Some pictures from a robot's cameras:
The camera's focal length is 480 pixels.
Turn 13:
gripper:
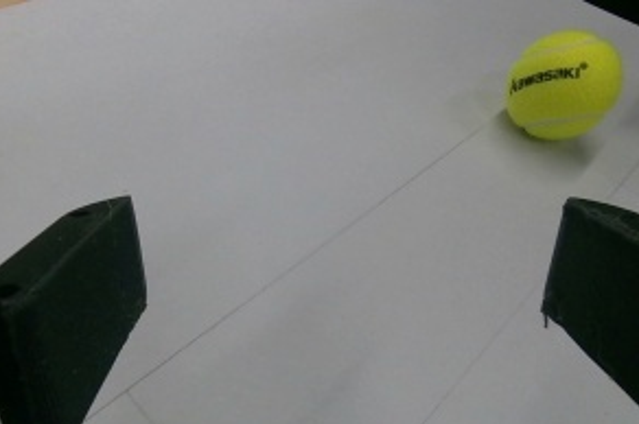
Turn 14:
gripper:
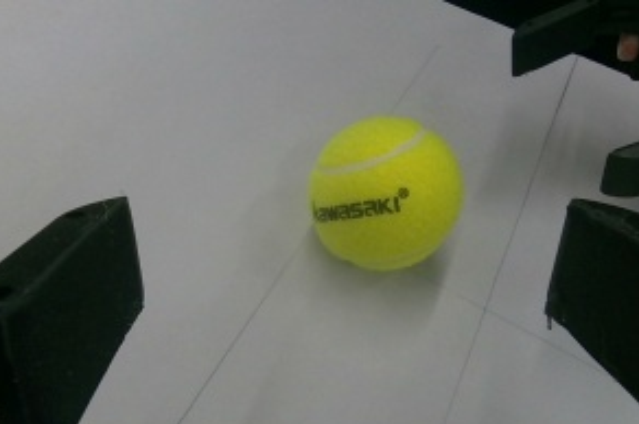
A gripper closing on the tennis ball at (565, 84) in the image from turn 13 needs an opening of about 6.3 centimetres.
